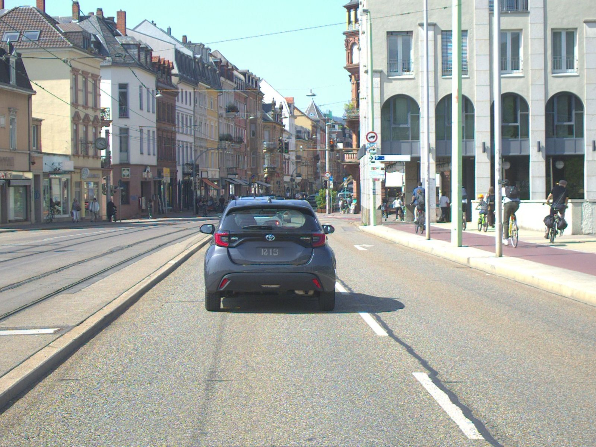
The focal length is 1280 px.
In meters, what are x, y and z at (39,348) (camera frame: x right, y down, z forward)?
(-2.44, 1.17, 11.98)

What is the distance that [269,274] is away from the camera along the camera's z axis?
1628 centimetres

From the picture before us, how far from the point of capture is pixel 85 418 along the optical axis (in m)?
8.69

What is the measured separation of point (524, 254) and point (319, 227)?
13.8m

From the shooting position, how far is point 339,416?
8.87 meters

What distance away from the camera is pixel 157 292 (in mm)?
19720

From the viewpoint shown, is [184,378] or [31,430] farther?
[184,378]

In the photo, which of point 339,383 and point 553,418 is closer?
point 553,418

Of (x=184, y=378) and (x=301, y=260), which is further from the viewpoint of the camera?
(x=301, y=260)

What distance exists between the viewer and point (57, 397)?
957 cm

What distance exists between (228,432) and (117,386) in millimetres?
2137

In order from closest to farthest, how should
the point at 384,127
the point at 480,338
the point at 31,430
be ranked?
the point at 31,430 < the point at 480,338 < the point at 384,127

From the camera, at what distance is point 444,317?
1621 centimetres

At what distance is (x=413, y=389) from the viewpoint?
33.5 feet

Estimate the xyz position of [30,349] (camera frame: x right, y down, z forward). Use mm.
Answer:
(-2517, 1173, 11958)

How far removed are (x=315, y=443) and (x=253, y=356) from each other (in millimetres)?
4244

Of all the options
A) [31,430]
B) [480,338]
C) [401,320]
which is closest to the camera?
[31,430]

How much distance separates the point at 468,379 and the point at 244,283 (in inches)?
232

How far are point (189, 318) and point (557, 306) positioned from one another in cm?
537

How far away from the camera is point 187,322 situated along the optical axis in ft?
50.3

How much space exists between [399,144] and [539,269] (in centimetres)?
4423

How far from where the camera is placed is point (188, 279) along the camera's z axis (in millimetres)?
23765

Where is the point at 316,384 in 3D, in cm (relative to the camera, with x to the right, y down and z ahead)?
(15, 130, 1038)
